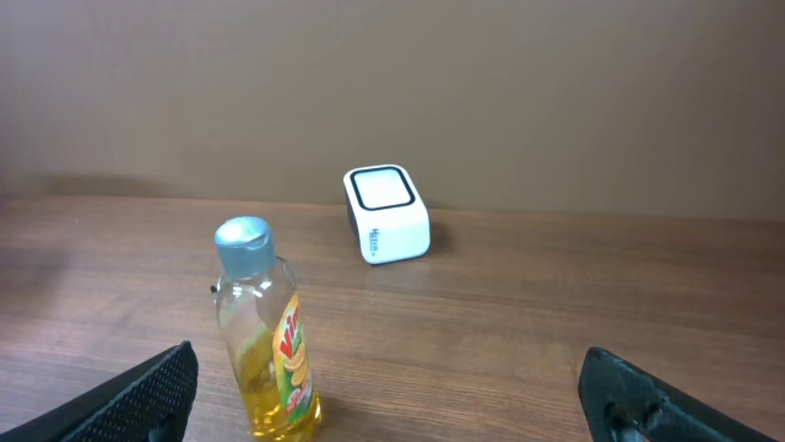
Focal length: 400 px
Question: If the bottle at pixel (258, 302) and the white barcode scanner traded places, would the white barcode scanner then be on the left or right of the bottle at pixel (258, 302) in the photo?
Answer: Left.

Question: If the photo were rotated 180 degrees, which side of the bottle at pixel (258, 302) would the white barcode scanner be on, right or left?
Answer: Left.

Question: Suppose the image is a map with north at the bottom. Is the white barcode scanner north of the bottle at pixel (258, 302)?
Answer: No.

